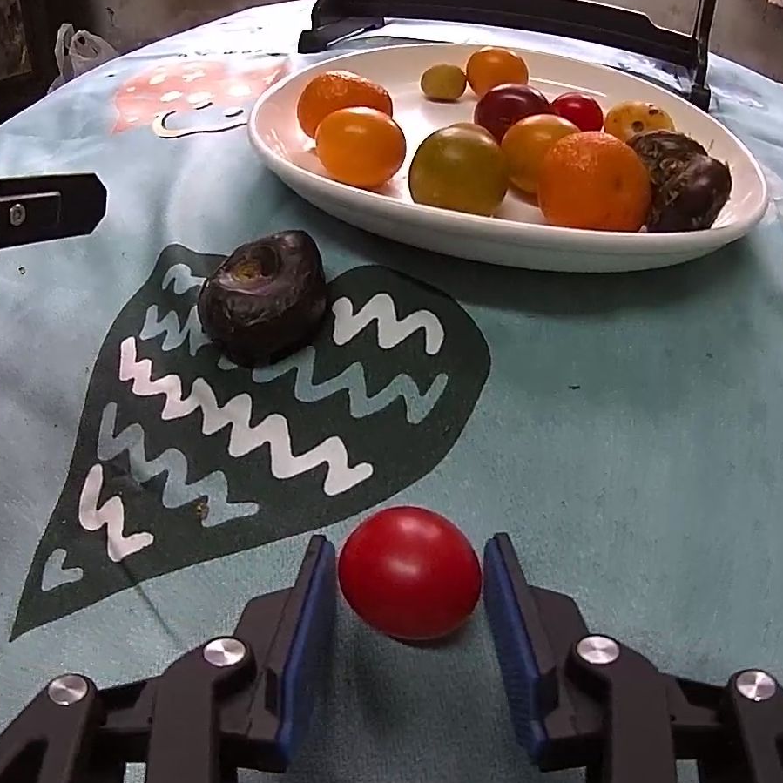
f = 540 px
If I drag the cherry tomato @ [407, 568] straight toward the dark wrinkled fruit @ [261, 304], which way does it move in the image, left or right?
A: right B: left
B
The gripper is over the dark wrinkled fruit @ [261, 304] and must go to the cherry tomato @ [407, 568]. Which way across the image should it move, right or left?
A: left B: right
B
